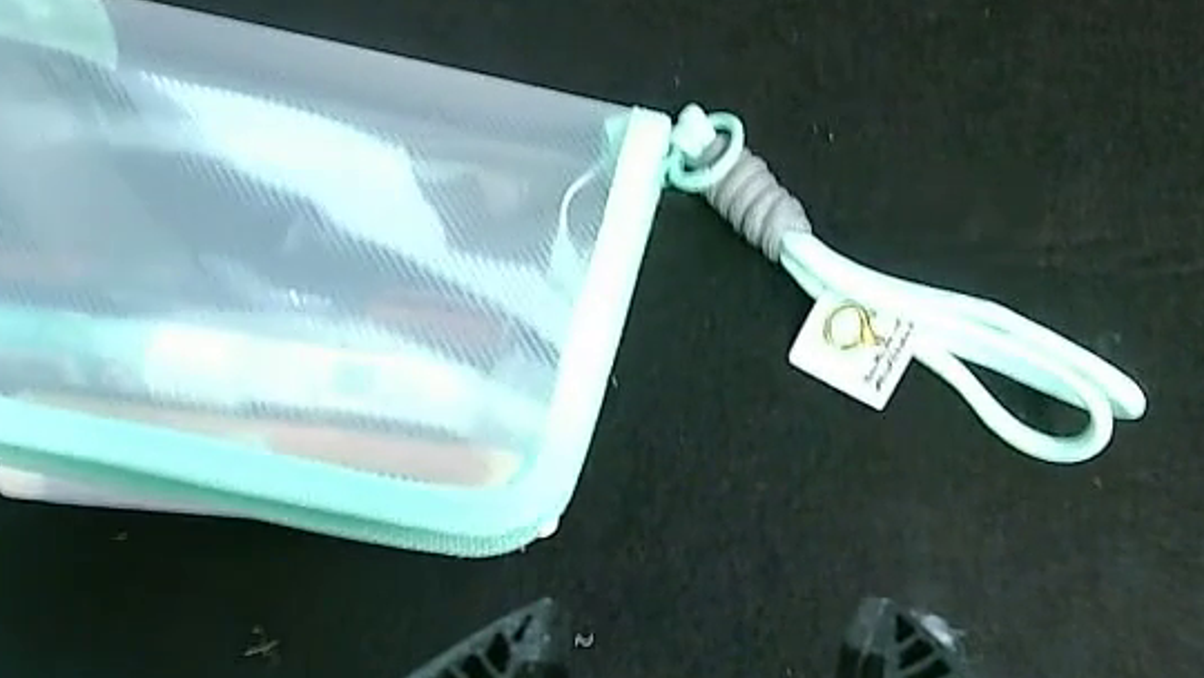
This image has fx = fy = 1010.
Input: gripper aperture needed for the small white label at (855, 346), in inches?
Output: 1.1 inches
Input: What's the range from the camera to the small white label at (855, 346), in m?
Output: 0.270 metres
